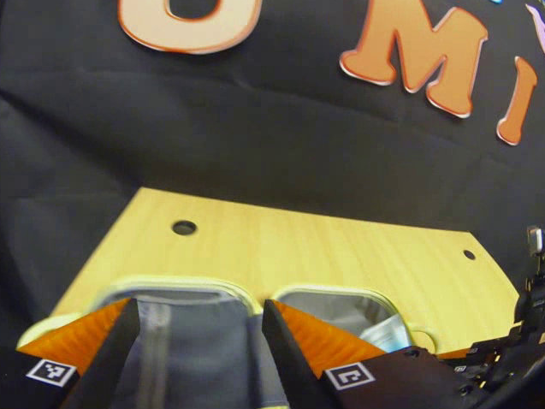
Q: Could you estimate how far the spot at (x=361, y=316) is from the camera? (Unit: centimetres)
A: 45.9 cm
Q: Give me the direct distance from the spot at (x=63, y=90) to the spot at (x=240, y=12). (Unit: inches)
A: 17.8 in
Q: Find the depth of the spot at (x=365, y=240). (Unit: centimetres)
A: 73.4 cm
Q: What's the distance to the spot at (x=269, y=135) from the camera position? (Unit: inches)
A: 23.1 in
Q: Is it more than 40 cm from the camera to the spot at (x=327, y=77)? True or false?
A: true
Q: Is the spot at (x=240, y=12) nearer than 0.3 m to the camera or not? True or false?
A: false
